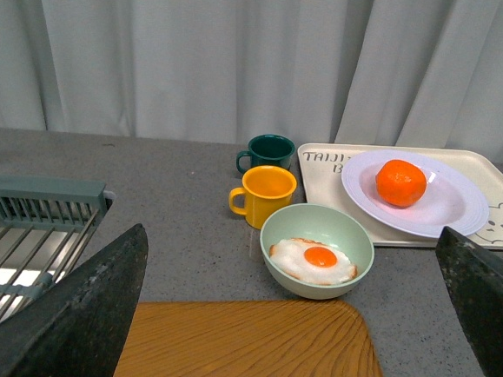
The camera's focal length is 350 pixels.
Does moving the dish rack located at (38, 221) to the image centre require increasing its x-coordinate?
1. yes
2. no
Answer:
1. yes
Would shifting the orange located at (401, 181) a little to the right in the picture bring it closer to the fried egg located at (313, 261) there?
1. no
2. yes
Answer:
1. no
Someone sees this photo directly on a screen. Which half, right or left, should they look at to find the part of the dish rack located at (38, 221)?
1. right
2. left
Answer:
2. left
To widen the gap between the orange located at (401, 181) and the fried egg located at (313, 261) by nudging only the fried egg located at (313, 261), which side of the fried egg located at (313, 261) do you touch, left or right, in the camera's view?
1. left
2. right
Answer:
2. right
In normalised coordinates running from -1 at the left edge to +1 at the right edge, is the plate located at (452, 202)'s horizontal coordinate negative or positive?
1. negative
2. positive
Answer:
2. positive
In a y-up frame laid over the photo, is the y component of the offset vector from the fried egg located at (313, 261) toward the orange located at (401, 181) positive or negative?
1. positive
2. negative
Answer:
1. positive
